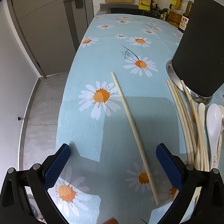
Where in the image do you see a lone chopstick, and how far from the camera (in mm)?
(134,133), 119 mm

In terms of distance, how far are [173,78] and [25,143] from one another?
1.470m

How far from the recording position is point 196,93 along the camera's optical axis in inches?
5.22

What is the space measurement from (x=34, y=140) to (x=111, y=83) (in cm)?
126.7

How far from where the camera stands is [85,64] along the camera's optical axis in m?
0.175

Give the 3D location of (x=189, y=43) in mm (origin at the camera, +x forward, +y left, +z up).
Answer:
(97, -109, 99)

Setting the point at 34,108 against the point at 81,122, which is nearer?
the point at 81,122

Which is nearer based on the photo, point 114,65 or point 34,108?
point 114,65

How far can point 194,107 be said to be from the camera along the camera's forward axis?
0.116 m

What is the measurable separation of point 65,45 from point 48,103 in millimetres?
758

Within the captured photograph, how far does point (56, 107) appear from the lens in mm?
1146

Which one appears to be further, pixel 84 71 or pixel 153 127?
pixel 84 71

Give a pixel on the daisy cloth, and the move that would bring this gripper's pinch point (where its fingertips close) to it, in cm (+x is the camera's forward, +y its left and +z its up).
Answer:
(104,52), offset (6.4, 1.7, 16.2)

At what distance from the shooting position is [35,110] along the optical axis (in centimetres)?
114.1

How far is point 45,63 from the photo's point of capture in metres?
1.150

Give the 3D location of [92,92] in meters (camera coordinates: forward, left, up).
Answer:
(0.146, 0.027, 0.028)

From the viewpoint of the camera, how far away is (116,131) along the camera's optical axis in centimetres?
12.1

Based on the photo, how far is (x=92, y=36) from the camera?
0.765 ft

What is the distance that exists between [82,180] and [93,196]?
0.86 inches
